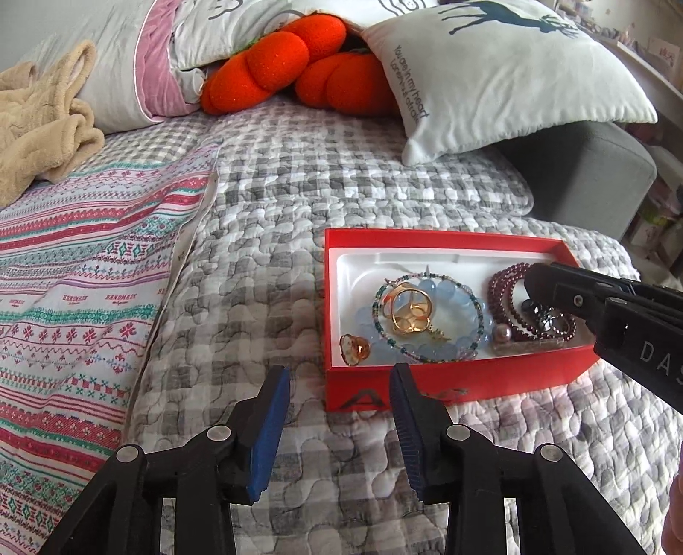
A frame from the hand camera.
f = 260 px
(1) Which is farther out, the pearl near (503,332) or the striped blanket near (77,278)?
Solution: striped blanket
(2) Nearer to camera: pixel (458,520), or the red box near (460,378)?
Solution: pixel (458,520)
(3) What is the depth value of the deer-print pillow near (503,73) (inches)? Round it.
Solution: 11
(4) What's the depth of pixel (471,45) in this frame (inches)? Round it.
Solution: 12
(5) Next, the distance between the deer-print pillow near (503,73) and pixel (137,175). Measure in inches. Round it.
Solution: 22
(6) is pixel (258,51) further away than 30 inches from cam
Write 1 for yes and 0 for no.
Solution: 0
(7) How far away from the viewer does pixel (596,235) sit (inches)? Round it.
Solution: 12
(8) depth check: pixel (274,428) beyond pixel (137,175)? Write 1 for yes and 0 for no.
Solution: 0
